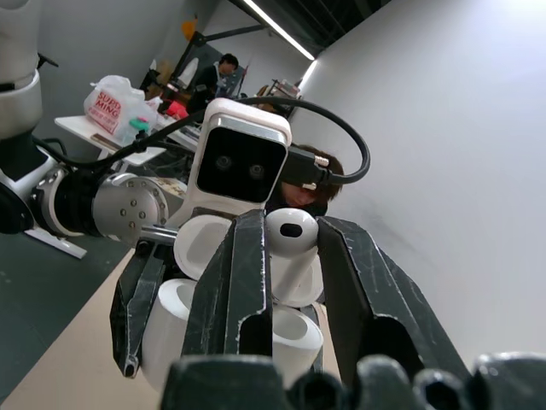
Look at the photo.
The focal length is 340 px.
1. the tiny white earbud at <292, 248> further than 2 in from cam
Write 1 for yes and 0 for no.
1
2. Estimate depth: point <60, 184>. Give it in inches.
10.8 in.
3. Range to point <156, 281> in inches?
5.3 in.
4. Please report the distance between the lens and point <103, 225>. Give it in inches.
10.5 in.
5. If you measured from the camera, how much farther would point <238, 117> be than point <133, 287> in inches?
1.5 in.
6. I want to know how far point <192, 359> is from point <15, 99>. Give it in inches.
9.9 in.
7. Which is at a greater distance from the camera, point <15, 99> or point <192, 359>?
Point <15, 99>.
